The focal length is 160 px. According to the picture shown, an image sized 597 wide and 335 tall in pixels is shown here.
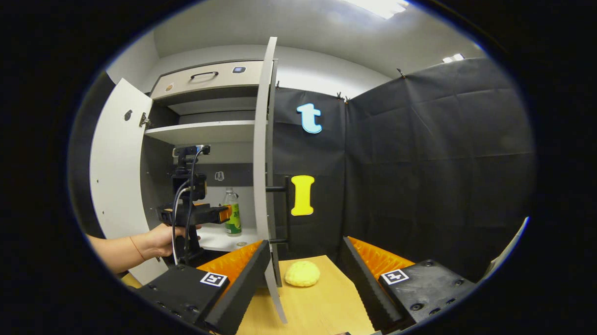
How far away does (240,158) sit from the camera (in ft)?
2.521

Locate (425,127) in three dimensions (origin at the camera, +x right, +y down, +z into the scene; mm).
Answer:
(663, -243, 601)

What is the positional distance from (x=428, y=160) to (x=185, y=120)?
4.183 ft

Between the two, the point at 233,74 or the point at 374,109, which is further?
the point at 374,109

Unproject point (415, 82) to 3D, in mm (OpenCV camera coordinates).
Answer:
(697, -590, 615)

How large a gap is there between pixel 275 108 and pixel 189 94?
81.0cm

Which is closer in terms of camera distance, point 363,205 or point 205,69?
point 205,69

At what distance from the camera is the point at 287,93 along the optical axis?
123.6 centimetres

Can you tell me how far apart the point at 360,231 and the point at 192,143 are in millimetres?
1268

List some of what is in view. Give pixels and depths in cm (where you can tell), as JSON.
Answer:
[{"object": "wooden desk", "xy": [316, 308]}, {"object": "bottle", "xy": [234, 225], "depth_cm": 57.8}, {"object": "dark handle", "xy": [287, 211]}]

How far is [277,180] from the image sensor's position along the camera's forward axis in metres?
1.119

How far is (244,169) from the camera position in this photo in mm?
774

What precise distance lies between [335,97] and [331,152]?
2.155 ft

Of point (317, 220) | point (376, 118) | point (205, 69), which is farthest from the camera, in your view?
point (317, 220)

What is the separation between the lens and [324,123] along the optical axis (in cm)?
129.2

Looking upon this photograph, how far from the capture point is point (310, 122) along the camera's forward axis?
4.051ft

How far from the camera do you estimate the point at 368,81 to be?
260.6cm

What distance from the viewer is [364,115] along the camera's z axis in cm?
111.0
